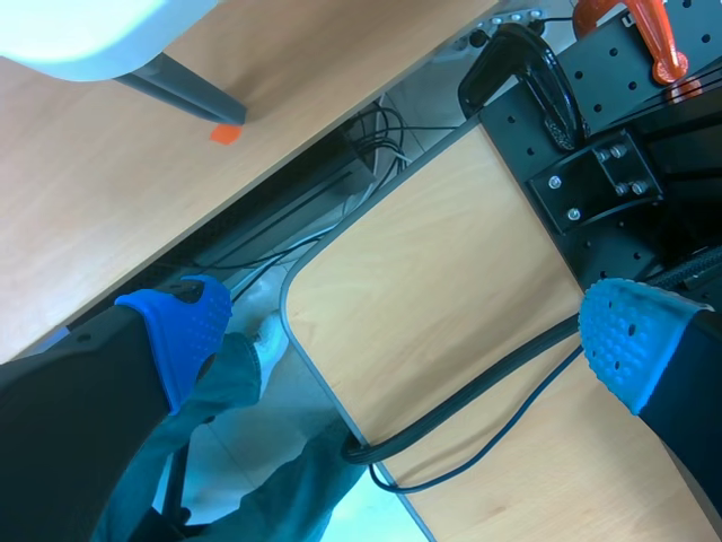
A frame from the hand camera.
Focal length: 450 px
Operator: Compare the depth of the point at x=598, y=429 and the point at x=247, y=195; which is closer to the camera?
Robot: It looks like the point at x=598, y=429 is nearer.
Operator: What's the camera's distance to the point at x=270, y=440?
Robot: 1.189 meters.
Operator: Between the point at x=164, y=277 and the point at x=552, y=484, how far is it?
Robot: The distance is about 0.509 meters.
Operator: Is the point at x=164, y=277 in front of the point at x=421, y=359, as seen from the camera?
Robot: no
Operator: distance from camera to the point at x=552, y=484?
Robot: Its depth is about 0.417 meters.
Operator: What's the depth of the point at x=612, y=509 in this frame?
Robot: Its depth is about 0.415 meters.
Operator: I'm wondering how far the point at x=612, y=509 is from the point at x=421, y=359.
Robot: Roughly 0.234 meters in a straight line.
